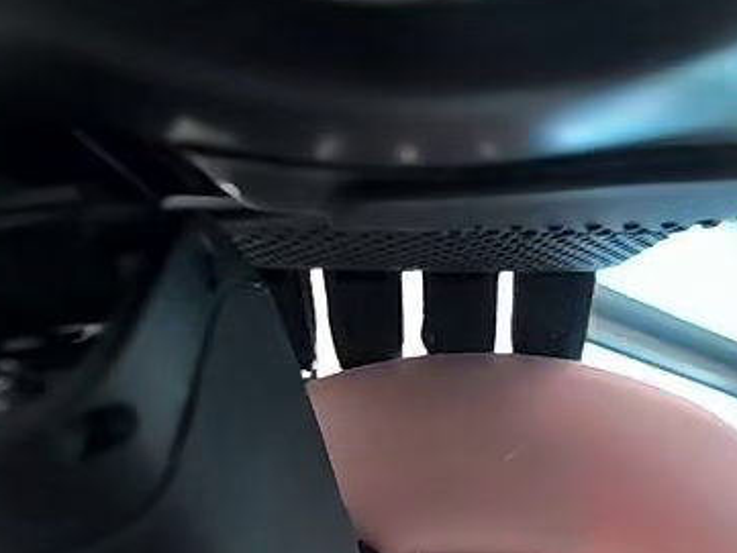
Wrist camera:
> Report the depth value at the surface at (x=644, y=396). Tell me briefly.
5 inches, roughly.
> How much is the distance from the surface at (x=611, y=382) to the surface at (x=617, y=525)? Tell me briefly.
roughly 1 inch
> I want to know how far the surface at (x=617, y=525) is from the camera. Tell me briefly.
It's roughly 5 inches from the lens.
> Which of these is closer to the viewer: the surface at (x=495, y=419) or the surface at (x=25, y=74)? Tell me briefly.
The surface at (x=25, y=74) is nearer.
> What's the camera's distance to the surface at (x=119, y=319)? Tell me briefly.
Somewhere near 2 inches.
